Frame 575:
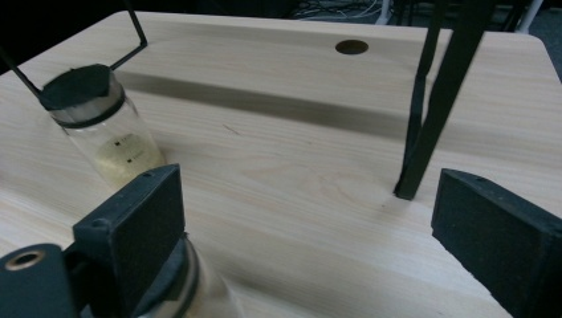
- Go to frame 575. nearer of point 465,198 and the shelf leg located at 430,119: point 465,198
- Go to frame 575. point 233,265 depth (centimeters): 22.2
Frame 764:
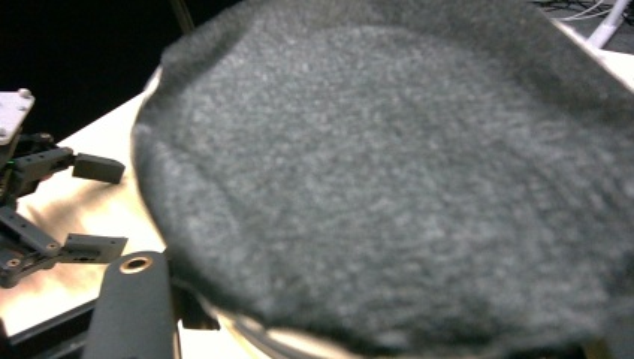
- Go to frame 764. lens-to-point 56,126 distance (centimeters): 108.5
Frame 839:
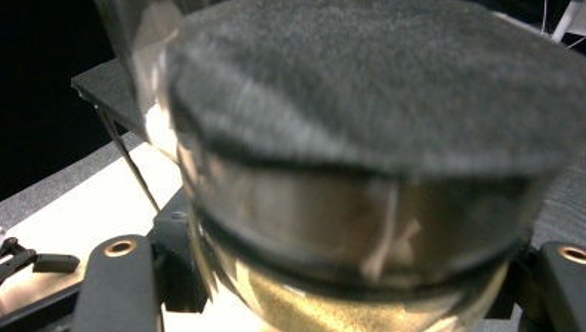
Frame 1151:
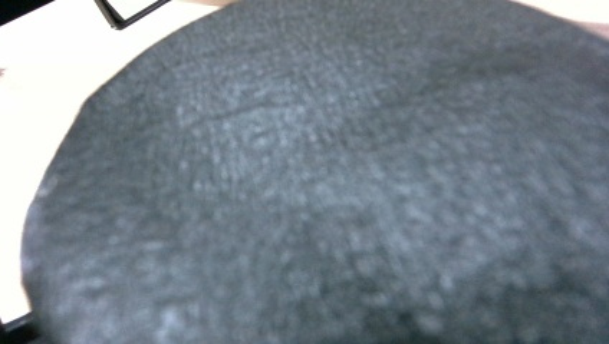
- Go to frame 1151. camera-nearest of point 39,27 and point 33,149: point 33,149
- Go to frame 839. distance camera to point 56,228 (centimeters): 42.3
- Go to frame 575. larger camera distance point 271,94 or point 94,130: point 271,94
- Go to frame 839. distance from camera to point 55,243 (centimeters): 40.6
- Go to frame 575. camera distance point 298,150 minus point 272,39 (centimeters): -18.1
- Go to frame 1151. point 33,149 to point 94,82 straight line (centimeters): 7.9
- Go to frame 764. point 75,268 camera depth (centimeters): 25.9
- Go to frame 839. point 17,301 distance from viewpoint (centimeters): 35.8
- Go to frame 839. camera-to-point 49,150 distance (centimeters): 120.0
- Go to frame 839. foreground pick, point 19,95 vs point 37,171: point 19,95
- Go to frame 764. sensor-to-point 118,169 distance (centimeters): 31.2
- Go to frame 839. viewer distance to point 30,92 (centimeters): 105.3
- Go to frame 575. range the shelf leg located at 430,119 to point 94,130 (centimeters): 24.3
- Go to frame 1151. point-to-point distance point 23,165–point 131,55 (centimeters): 13.5
